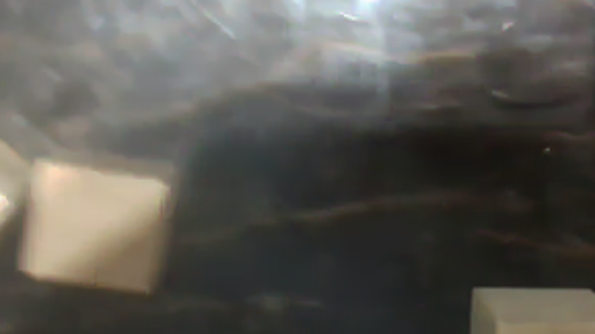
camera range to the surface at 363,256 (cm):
27
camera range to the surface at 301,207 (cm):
27
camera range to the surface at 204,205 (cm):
27
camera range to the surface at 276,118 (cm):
26
